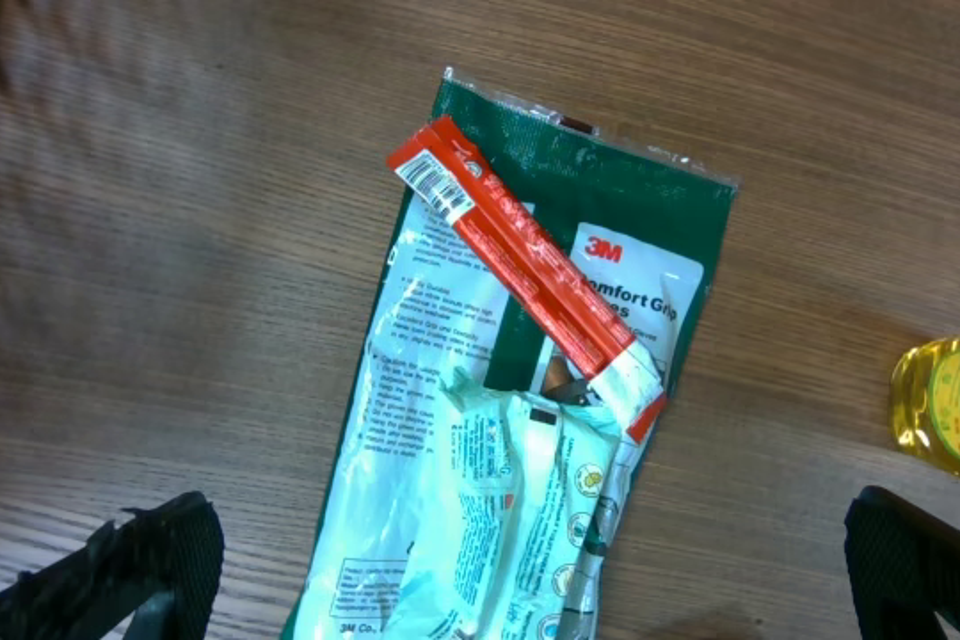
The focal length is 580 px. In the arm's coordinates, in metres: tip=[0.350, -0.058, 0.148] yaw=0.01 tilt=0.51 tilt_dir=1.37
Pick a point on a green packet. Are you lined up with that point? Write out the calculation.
Green packet: pixel (630, 207)
Where the gripper would land: (507, 423)
Offset right in the picture ≈ 0.054 m
Offset up in the picture ≈ 0.091 m
Picture right, in the arm's axes = (cos(yaw), sin(yaw)) = (cos(0.01), sin(0.01)) = (1.000, 0.010)
Picture up, in the arm's axes = (-sin(yaw), cos(yaw)) = (-0.010, 1.000)
Move = offset right * picture right + offset up * picture up = 0.054 * (1.000, 0.010) + 0.091 * (-0.010, 1.000) = (0.053, 0.092) m
New position = tip + move = (0.350, -0.058) + (0.053, 0.092) = (0.403, 0.034) m
Distance to move = sqrt(0.053^2 + 0.092^2) = 0.106 m
Lined up (within 0.02 m)? 0.106 >= 0.02, so no
